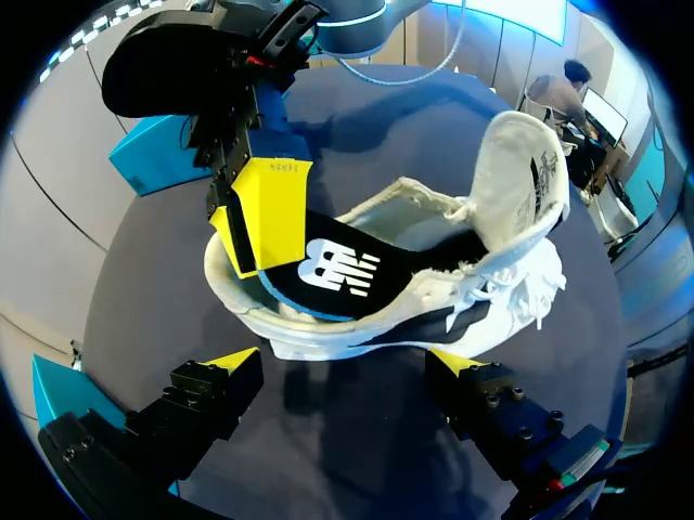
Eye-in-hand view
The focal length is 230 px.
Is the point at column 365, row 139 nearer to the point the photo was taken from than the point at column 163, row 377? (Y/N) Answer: N.
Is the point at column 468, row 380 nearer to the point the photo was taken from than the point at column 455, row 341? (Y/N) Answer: Y.
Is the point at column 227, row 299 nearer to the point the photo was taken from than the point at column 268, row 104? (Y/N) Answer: N.
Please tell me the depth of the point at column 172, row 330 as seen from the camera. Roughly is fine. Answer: Approx. 0.21 metres.
